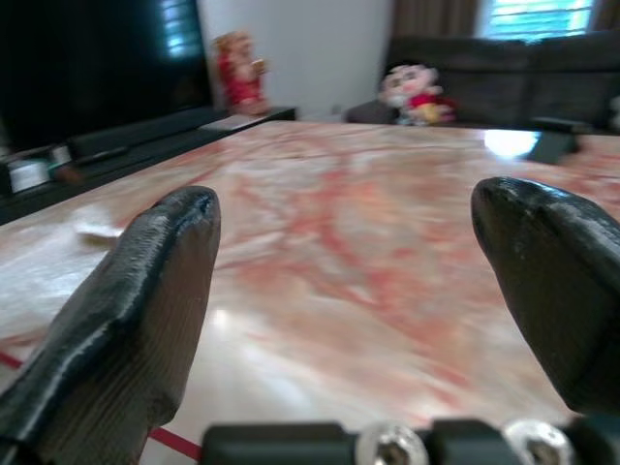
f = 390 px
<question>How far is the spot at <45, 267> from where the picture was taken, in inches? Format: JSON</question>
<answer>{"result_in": 15.0}</answer>
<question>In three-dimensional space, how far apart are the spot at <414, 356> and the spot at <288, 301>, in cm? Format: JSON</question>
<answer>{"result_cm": 11.5}</answer>
